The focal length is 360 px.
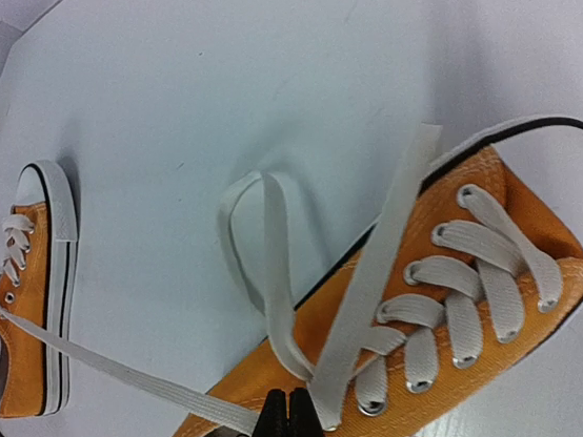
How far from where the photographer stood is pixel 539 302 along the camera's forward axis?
3.82 inches

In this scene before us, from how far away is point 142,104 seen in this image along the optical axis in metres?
0.271

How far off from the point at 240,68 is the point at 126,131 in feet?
0.381

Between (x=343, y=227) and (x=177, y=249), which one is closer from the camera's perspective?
(x=343, y=227)

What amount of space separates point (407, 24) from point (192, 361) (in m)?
0.241

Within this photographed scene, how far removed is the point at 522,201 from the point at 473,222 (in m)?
0.020

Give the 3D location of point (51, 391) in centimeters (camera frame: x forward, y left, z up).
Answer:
(25.3, 21.7, -15.7)

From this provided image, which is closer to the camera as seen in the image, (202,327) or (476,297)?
(476,297)

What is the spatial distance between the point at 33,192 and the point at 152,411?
213 mm

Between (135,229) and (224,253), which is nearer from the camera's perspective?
(224,253)

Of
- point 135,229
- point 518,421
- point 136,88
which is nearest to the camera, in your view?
point 518,421

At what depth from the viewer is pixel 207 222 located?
0.723ft

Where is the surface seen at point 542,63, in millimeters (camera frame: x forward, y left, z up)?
(144, -129, 80)

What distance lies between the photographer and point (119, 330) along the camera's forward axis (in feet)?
0.806

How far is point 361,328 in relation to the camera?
114 millimetres

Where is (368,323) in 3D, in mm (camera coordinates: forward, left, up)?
(115, -26, -35)

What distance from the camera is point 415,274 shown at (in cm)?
12.0

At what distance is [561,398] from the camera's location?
0.120m

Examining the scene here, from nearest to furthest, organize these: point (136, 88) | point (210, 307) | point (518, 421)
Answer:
point (518, 421)
point (210, 307)
point (136, 88)

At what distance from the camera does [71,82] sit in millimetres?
350

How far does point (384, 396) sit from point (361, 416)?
1.1cm

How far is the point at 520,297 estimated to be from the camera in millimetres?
98

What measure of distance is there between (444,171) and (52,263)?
30.0 centimetres
